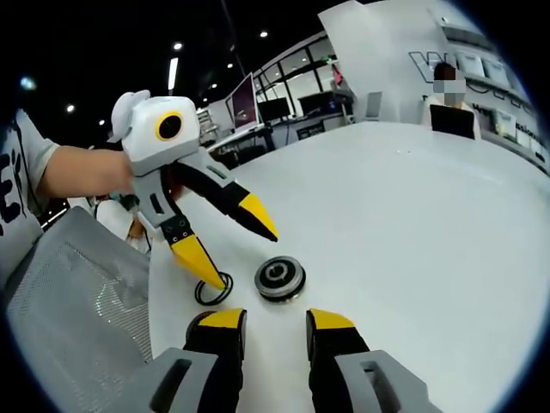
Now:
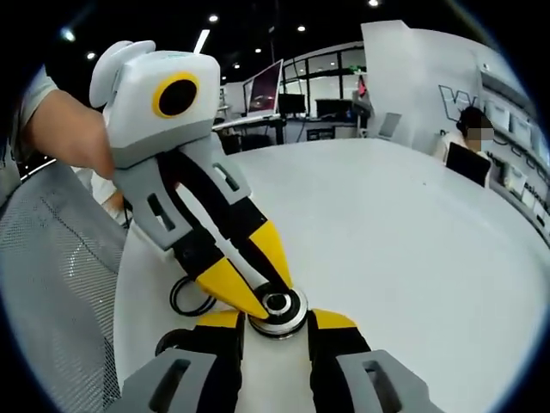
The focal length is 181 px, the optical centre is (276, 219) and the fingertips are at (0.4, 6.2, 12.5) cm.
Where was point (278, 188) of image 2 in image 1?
[274, 190]
